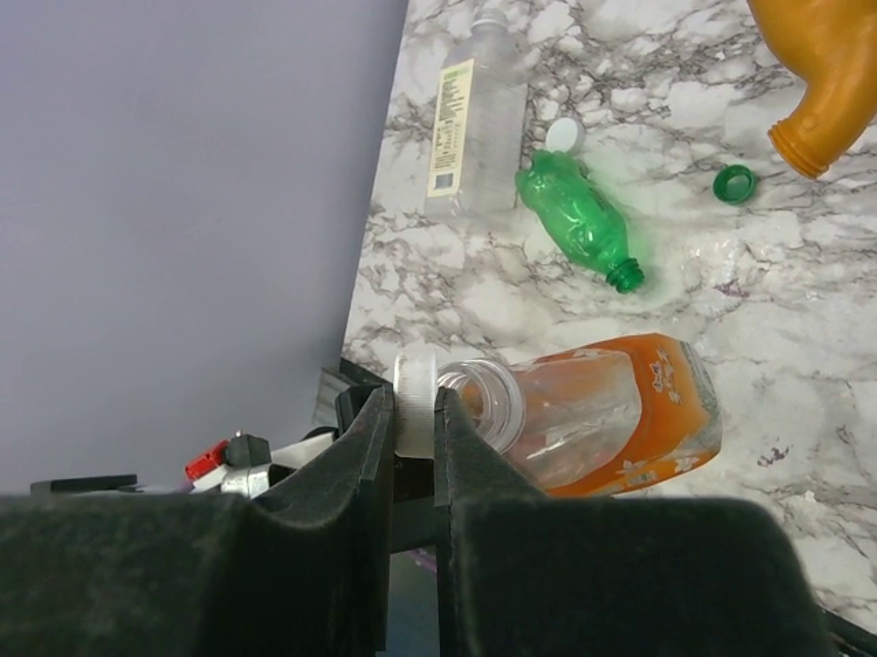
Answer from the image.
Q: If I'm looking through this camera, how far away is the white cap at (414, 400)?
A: around 14.7 cm
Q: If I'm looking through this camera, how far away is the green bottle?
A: around 47.8 cm
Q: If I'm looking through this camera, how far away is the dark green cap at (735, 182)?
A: around 43.0 cm
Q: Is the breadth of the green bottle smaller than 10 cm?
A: yes
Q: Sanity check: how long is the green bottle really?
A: around 15.5 cm
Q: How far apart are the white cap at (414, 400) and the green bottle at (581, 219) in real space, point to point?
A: around 37.5 cm
